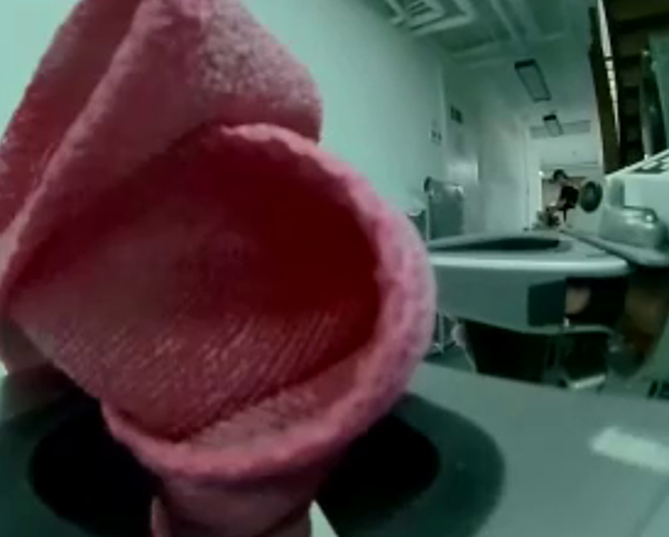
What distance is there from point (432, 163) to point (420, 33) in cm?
101.2

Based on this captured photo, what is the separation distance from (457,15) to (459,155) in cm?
131.3

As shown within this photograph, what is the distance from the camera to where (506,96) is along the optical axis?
4.313m

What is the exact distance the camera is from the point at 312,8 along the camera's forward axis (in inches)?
65.45

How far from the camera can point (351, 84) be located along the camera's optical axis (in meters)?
1.972

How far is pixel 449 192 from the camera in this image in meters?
2.751

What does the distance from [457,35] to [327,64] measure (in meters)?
1.770

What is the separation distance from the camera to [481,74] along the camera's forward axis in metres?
3.658

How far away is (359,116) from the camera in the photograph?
2.038 meters

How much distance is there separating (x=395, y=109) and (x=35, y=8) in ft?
7.196

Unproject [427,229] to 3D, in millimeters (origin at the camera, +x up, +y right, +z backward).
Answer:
(245, 622, -2567)

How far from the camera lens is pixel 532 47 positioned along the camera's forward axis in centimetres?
299.9

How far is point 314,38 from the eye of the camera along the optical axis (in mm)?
1688

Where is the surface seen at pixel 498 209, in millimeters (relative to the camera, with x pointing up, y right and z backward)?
(630, 2003, -4580)

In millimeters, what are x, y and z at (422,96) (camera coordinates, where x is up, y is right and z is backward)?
(1272, 740, -2738)

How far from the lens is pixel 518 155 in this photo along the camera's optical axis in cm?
558.1

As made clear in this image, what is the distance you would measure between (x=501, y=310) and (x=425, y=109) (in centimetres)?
295.8
